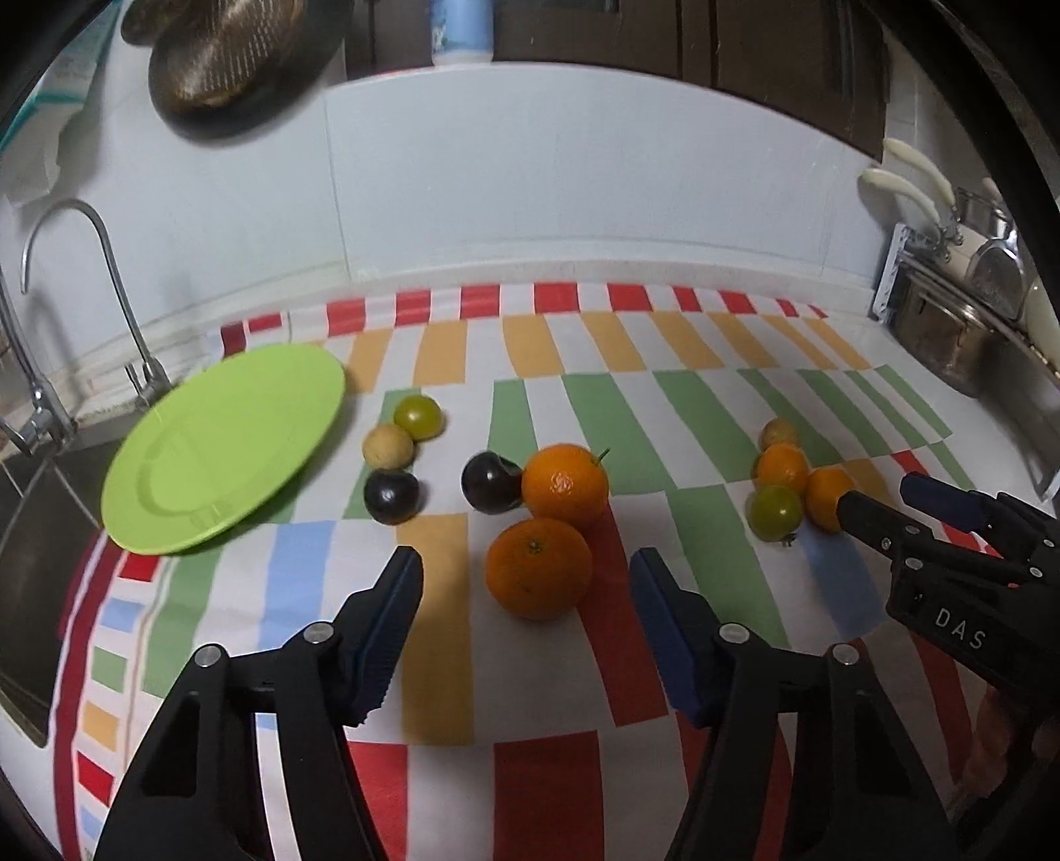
1. Sliding the camera sideways to centre the green plate near (226, 438), which way should it move, right or left?
left
2. Drag the green plate near (226, 438) horizontally toward the nearest side edge of the frame. Which of its sides is at the back, left or right?
right
3. If the lens is focused on the small orange near (538, 563), should I tell the photographer to turn the focus nearer or farther to sharpen the beige fruit near (388, 446)?
farther
